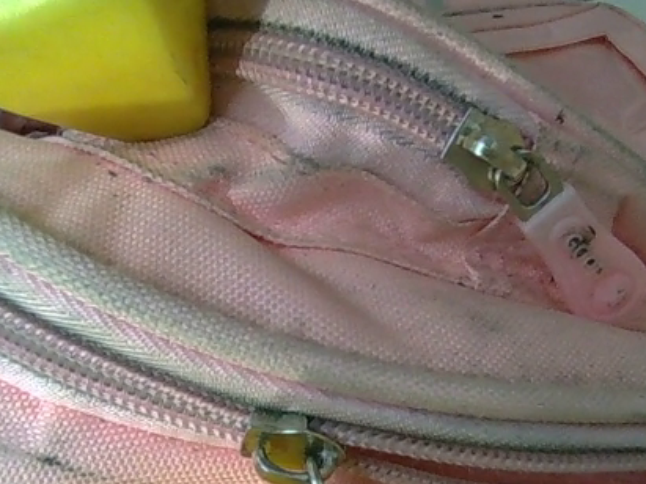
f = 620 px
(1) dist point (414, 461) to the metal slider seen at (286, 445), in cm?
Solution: Best guess: 2.0 cm.
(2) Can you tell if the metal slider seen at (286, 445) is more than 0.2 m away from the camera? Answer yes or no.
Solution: no
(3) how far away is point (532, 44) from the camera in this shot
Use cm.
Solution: About 25.5 cm.
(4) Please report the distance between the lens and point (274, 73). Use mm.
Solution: Estimated at 91 mm.
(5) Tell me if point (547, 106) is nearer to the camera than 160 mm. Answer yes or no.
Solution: yes
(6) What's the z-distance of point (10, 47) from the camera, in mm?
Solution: The depth is 74 mm.
